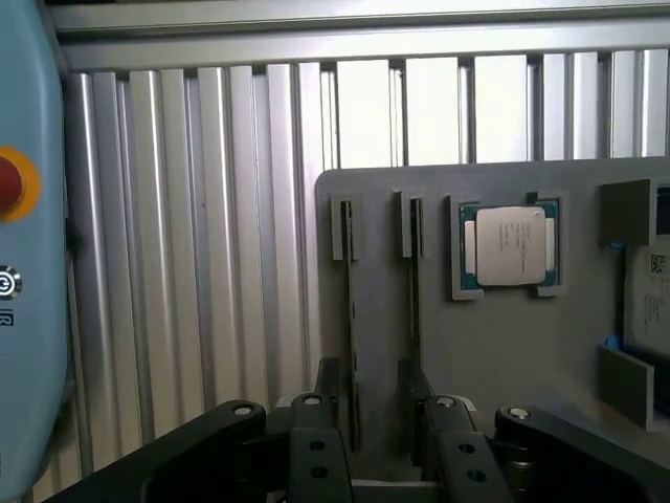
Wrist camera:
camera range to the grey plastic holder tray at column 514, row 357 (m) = 0.239
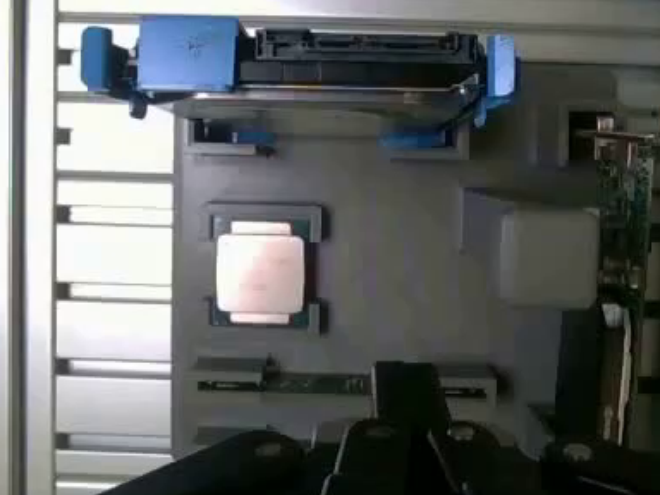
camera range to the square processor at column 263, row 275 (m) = 0.326
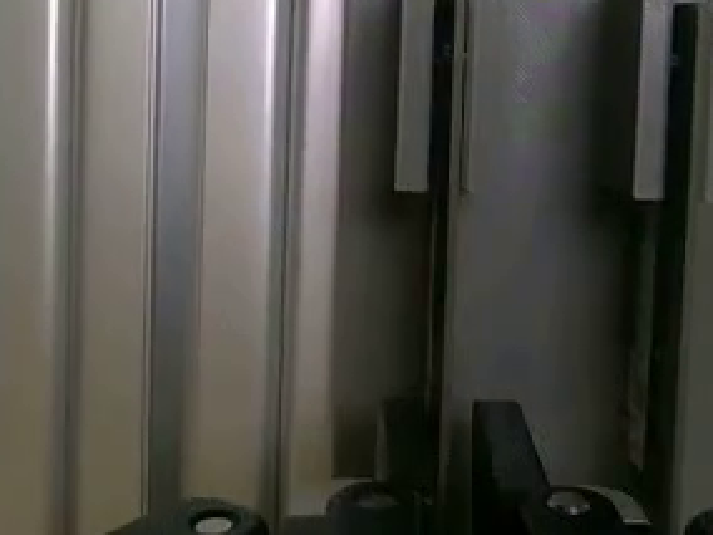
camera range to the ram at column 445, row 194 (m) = 0.154
